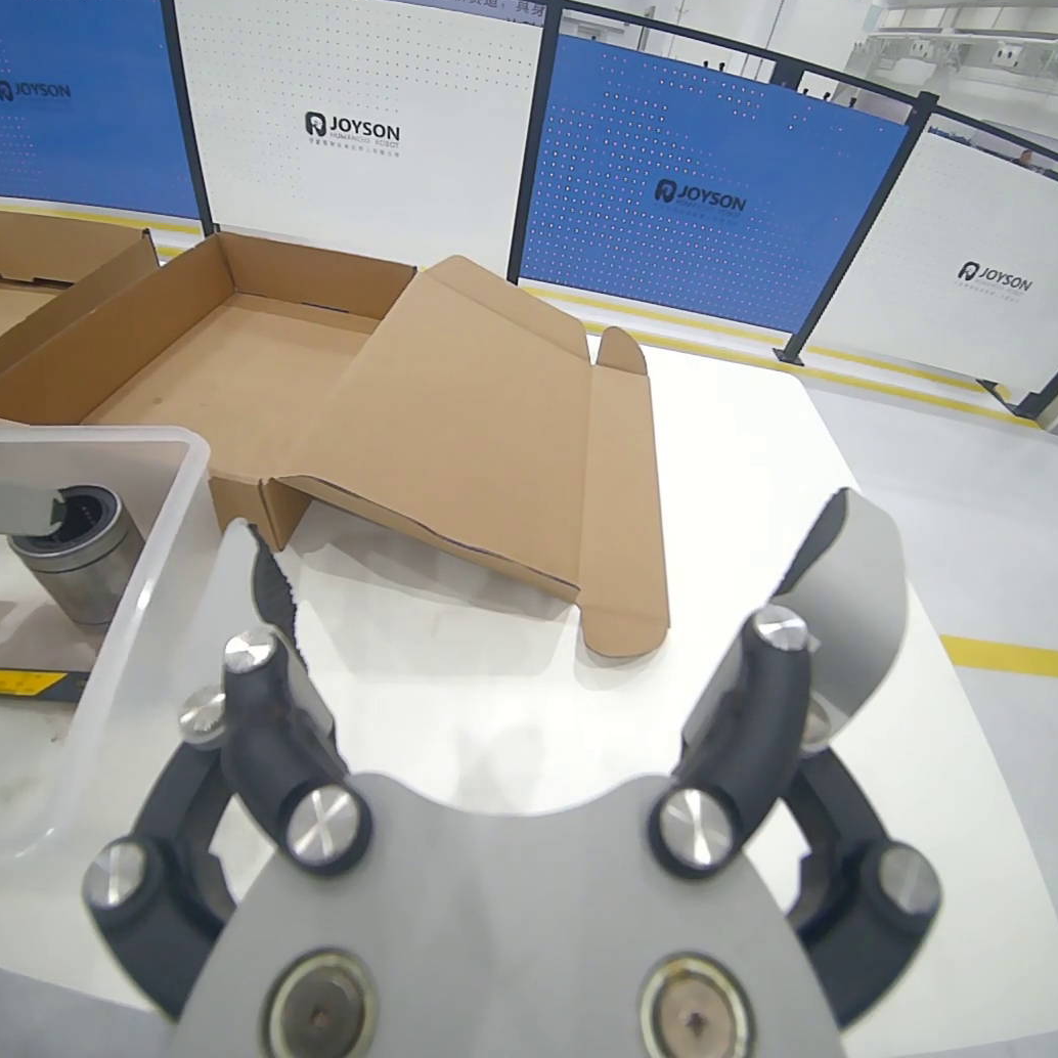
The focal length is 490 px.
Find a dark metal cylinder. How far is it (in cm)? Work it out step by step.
Pixel: (86, 561)
Endpoints: (46, 589), (131, 519)
Apparent span = √((131 - 46)² + (589 - 519)²) = 110 px
Real span ≈ 5.0 cm
Depth = focal length · real span / apparent span = 490 · 5.0 / 110 = 22.3 cm
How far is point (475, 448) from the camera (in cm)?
36.1
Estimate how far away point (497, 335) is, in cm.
47.2
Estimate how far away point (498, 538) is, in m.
0.317
